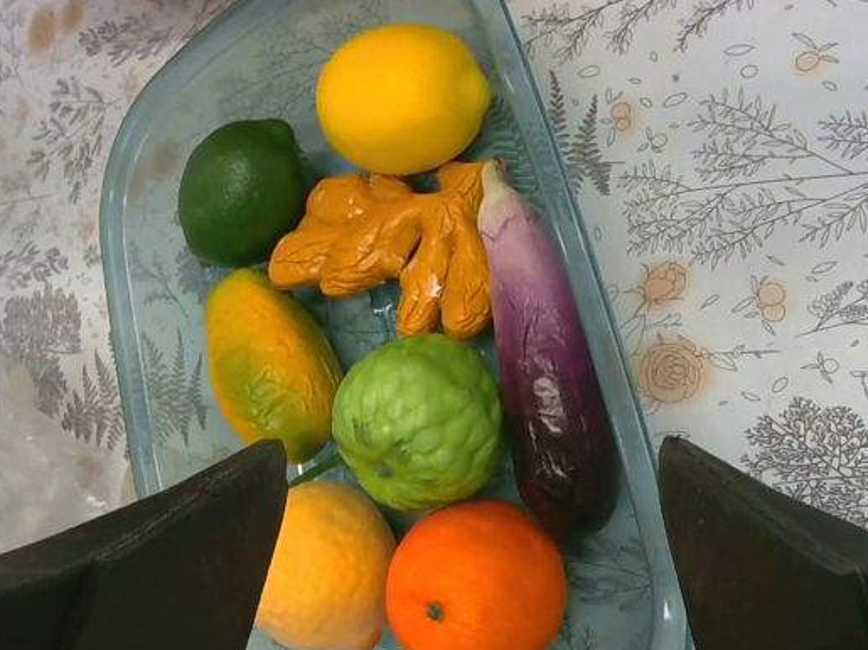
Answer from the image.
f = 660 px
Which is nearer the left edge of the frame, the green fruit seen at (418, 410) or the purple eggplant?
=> the green fruit
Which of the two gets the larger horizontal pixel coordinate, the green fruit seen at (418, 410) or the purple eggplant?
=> the purple eggplant
